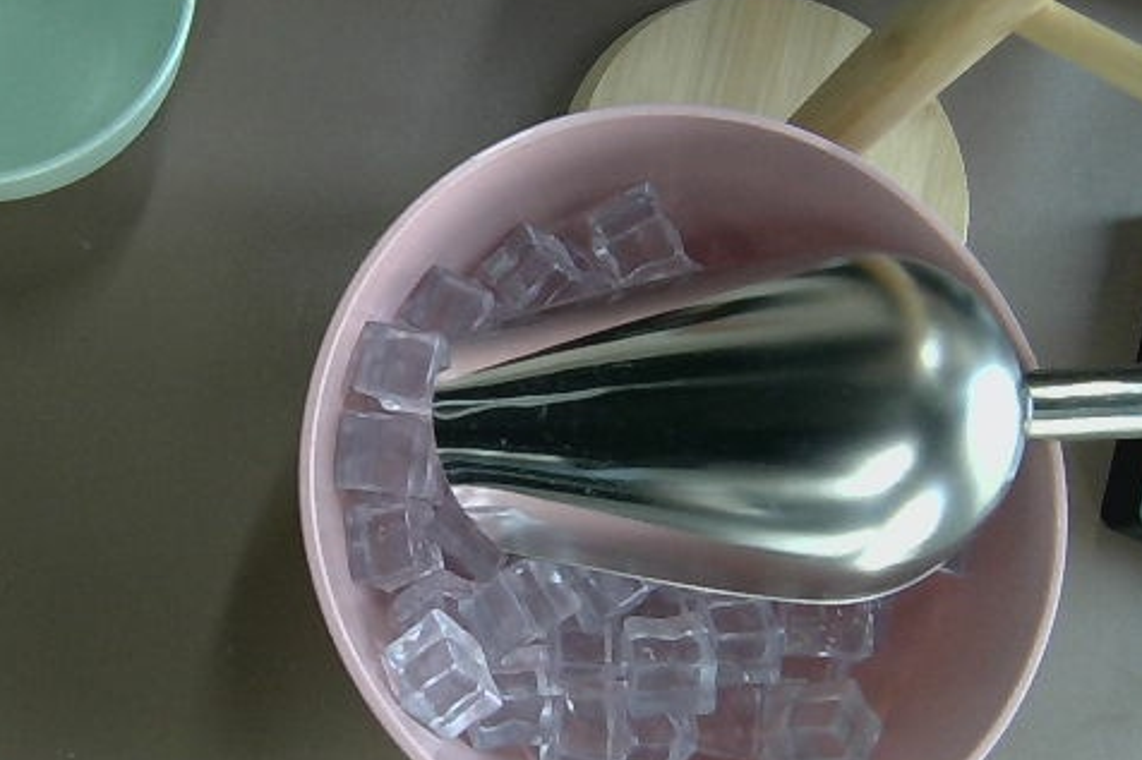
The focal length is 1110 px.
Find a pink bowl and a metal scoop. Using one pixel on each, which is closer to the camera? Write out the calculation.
Pink bowl: pixel (756, 190), depth ≈ 31.8 cm
Metal scoop: pixel (809, 435), depth ≈ 26.6 cm
Compare the depths: 26.6 < 31.8
Answer: metal scoop
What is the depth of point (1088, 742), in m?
0.383
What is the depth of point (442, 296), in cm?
31.2
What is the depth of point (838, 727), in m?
0.301
